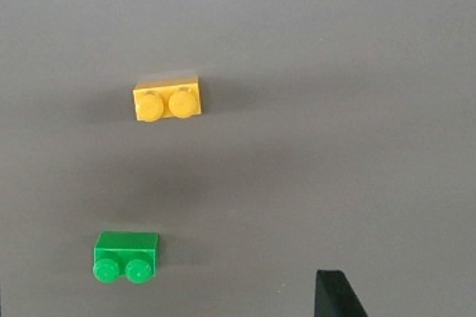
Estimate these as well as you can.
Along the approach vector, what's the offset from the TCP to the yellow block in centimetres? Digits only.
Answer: 34.9
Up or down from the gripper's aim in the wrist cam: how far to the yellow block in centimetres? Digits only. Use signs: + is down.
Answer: -1.2
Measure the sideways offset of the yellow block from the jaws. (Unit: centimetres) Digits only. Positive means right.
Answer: -2.3
